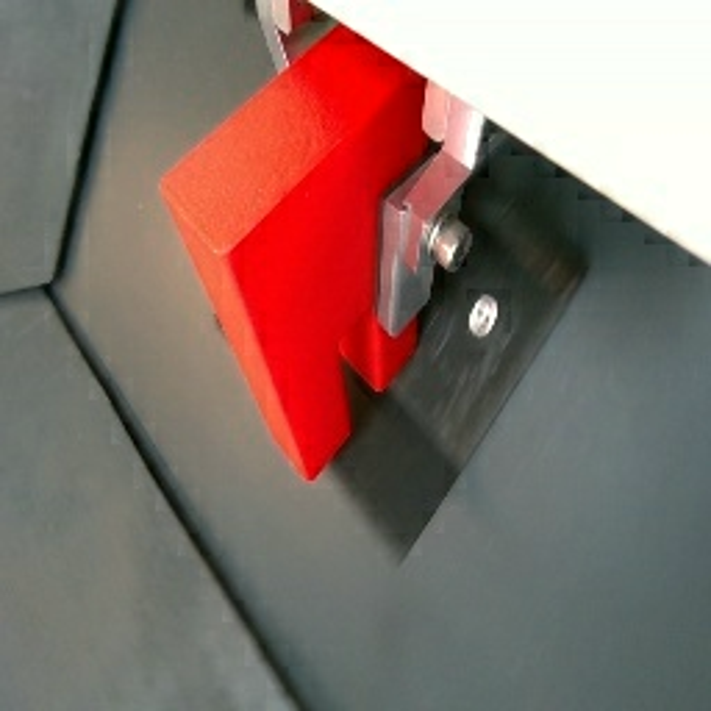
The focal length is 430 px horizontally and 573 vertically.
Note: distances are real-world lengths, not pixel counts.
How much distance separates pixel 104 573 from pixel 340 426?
201mm

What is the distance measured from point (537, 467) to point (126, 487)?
0.824ft

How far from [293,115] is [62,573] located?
10.72 inches

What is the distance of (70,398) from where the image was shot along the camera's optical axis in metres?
0.308

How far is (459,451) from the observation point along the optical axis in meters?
0.186

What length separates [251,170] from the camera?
9.9 cm

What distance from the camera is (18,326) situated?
329 millimetres

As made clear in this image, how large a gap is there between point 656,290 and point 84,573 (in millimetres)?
319

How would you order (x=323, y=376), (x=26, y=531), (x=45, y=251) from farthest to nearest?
(x=45, y=251), (x=26, y=531), (x=323, y=376)

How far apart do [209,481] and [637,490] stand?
228 millimetres

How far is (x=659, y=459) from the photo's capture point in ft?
0.516

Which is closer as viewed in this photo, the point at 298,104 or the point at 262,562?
the point at 298,104

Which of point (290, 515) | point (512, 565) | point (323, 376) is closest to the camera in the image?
point (323, 376)

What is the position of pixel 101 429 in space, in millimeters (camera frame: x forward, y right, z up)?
(300, -172, -39)

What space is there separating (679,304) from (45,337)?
38.8 cm

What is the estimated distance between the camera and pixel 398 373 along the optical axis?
0.645 ft

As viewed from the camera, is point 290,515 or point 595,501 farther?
point 290,515

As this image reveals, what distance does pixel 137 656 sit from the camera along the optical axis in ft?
0.820

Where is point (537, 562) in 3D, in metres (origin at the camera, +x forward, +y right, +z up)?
(0.181, 0.080, -0.066)

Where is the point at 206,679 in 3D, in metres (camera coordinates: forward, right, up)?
(0.247, -0.081, -0.139)

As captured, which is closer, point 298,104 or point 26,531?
point 298,104

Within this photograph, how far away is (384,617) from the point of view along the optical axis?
22.1 centimetres

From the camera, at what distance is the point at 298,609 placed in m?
0.248
